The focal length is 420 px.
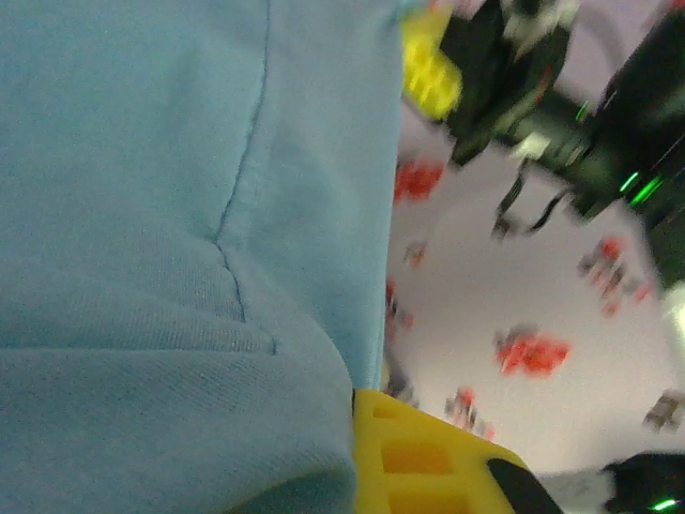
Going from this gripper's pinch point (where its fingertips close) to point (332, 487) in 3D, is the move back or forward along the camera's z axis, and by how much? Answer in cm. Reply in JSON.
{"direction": "back", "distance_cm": 3.6}

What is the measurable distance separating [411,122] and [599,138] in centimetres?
48.6

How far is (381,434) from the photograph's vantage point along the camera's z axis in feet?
0.232

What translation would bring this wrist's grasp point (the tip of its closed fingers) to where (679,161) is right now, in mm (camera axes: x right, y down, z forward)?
(211, -90, 167)

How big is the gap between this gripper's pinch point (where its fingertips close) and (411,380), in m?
0.765

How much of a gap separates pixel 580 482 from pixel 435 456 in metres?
0.416

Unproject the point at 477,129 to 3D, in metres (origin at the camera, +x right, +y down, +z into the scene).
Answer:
(0.090, -0.085, 0.280)

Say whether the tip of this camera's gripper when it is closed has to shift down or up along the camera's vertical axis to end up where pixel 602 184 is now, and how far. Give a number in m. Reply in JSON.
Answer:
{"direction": "up", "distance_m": 0.081}

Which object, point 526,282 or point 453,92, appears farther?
point 526,282

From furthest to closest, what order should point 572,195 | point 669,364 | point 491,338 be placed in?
point 491,338 → point 669,364 → point 572,195

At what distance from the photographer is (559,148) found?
0.283 meters

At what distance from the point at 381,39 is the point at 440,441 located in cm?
24.2

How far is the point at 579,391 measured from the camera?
64.5 centimetres

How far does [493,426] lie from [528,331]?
0.625 feet

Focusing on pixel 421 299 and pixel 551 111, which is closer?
pixel 551 111

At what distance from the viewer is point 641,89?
0.267 meters

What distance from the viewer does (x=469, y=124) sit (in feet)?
0.920

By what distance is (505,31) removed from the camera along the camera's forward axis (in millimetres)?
289

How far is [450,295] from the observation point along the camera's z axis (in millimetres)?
748

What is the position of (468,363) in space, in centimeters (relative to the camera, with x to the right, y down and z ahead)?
(22.4, 19.1, 74.8)

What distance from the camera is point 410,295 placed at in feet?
2.595

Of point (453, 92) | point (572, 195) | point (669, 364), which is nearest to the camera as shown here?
point (453, 92)

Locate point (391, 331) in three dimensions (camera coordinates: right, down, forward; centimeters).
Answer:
(9.5, 14.6, 82.4)

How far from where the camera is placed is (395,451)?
0.067 m

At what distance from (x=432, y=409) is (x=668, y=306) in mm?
581

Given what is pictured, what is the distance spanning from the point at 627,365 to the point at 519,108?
53.2 centimetres
